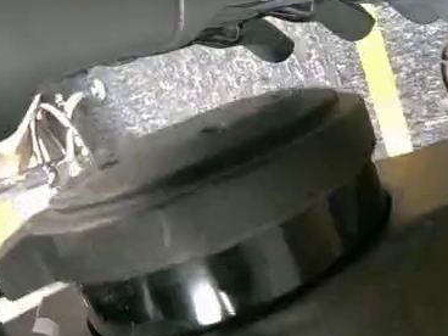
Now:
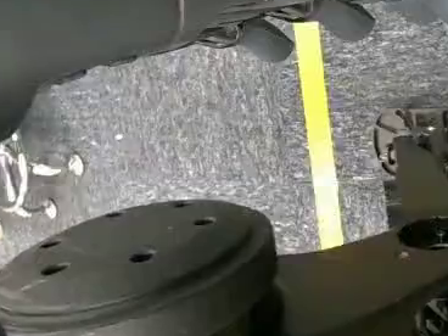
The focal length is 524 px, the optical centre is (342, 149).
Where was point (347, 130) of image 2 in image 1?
[411, 73]
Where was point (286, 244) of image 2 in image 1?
hidden
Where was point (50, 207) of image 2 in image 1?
hidden
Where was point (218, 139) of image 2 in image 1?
hidden
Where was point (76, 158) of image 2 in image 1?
hidden
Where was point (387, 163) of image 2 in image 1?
out of view
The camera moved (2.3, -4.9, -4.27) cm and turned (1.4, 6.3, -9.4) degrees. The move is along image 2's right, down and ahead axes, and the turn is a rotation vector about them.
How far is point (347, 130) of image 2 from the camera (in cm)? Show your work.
In image 1: (411, 73)
Lens distortion: small
Corrected for the turn = (411, 73) rotated by (-1.4, -6.3, 9.4) degrees = (363, 94)
Shift in y = 94 - 130 = -36 px
Pixels from centre = 94 - 149 = -55 px
Depth = (focal length * move down - pixels from centre * move ahead) / shift = (524 * (-4.9) - (-55) * (-4.27)) / (-36) = (-2567.6 - 234.85) / (-36) = -2802.45 / (-36) = 77.8 cm
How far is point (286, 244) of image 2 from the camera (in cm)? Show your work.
In image 1: hidden, so can't triangulate
Estimated depth ~ 91.0 cm
